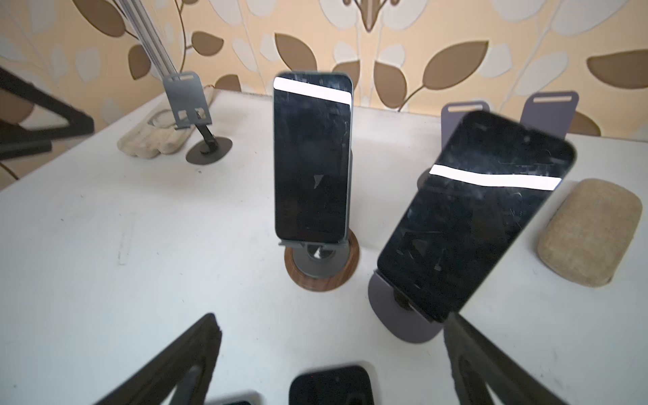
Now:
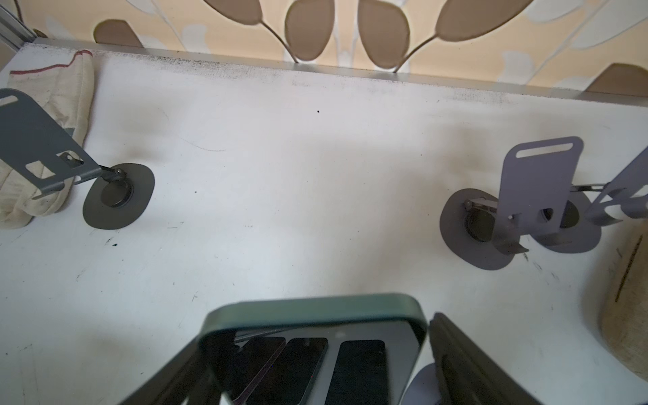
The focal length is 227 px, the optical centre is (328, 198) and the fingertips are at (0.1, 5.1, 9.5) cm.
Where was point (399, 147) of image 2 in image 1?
[394, 143]
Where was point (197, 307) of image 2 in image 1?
[241, 206]
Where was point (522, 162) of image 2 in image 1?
[452, 114]
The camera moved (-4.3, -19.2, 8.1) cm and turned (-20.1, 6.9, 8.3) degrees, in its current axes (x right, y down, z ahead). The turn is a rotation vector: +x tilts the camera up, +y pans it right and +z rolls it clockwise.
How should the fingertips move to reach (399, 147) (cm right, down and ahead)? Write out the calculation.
In image 1: (394, 143)
Lens distortion: small
With the camera's turn undone = (394, 143) rotated by (20.1, -6.9, -8.3) degrees = (358, 41)
Disparity in y = 41 - 147 = -106 px
Pixels from centre = 41 - 198 = -157 px
Depth = (focal length · move down - pixels from centre · move ahead) / disparity = (227 · (-19.2) - (-157) · 8.1) / (-106) = (-4358.4 - (-1271.7)) / (-106) = -3086.7 / (-106) = 29.1 cm
Right of the camera ≈ 9.1 cm
Down from the camera ≈ -6.1 cm
From the fingertips = (right, down, depth) - fingertips = (9.1, -6.1, 29.1) - (0.1, 5.1, 9.5) = (9.0, -11.2, 19.6) cm
Between the fingers? no
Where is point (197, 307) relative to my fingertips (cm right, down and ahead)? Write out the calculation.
In image 1: (241, 206)
Lens distortion: small
With the camera's turn undone = (241, 206) rotated by (20.1, -6.9, -8.3) degrees = (199, 139)
Disparity in y = 139 - 307 = -168 px
Pixels from centre = 139 - 198 = -59 px
Depth = (focal length · move down - pixels from centre · move ahead) / disparity = (227 · (-19.2) - (-59) · 8.1) / (-168) = (-4358.4 - (-477.9)) / (-168) = -3880.5 / (-168) = 23.1 cm
Right of the camera ≈ -13.4 cm
Down from the camera ≈ 10.3 cm
From the fingertips = (right, down, depth) - fingertips = (-13.4, 10.3, 23.1) - (0.1, 5.1, 9.5) = (-13.5, 5.2, 13.6) cm
Between the fingers? no
